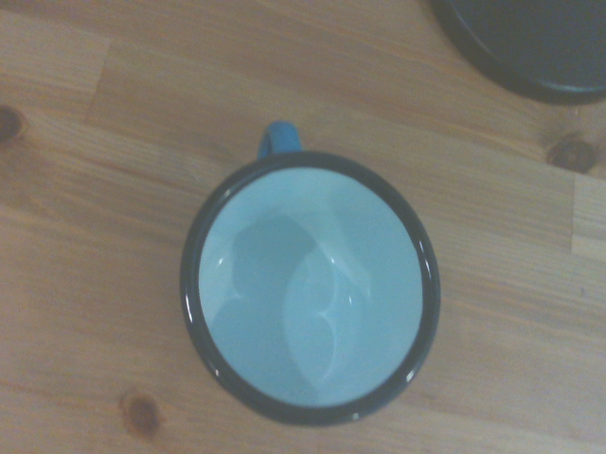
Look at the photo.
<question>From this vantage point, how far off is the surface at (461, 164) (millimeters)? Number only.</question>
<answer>310</answer>
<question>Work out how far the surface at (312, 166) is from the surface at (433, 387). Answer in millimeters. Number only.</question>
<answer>133</answer>
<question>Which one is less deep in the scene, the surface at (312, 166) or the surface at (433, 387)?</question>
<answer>surface at (312, 166)</answer>
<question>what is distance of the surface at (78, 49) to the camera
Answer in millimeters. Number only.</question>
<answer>285</answer>
